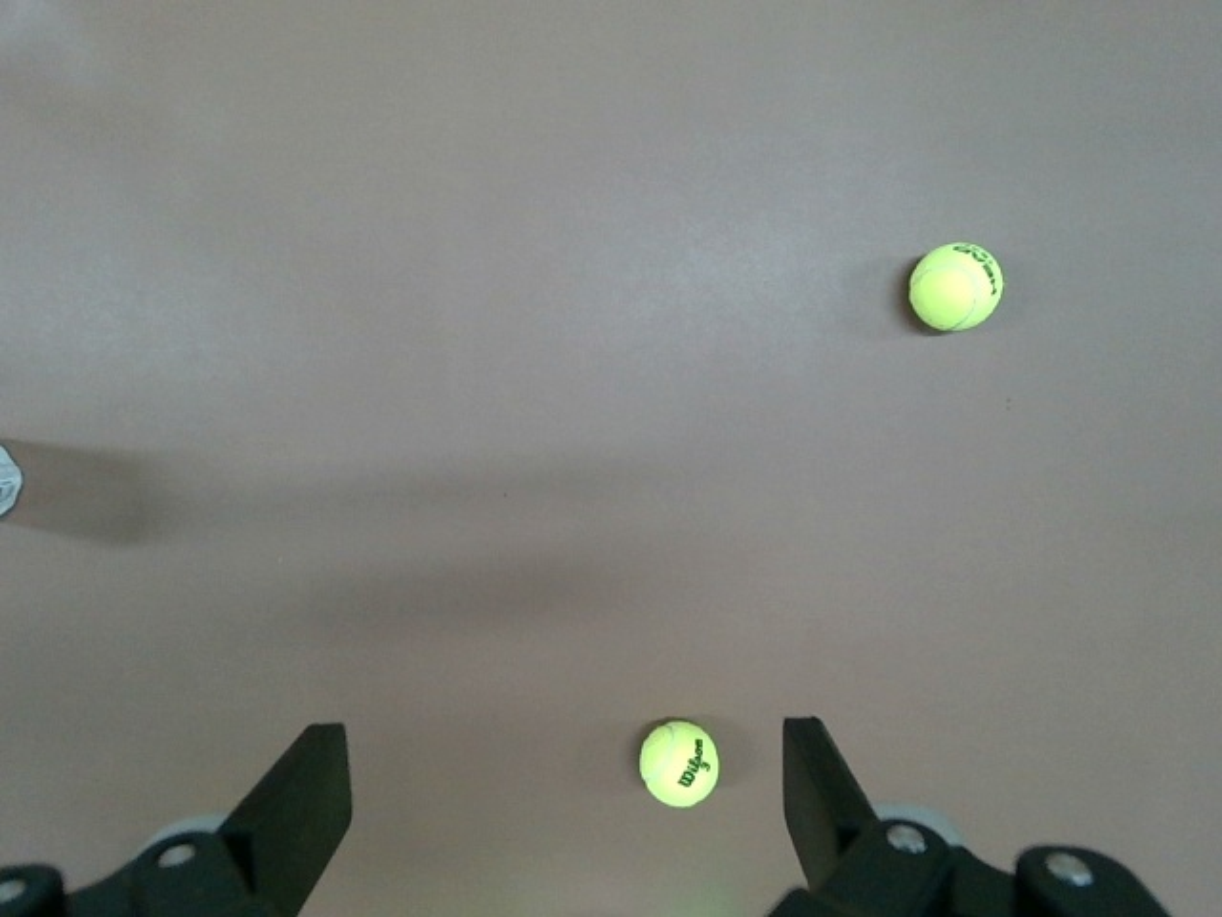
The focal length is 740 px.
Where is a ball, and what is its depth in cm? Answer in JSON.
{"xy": [957, 281], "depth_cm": 55.4}
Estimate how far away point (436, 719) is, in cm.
67.5
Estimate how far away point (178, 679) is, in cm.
67.5
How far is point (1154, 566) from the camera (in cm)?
63.8
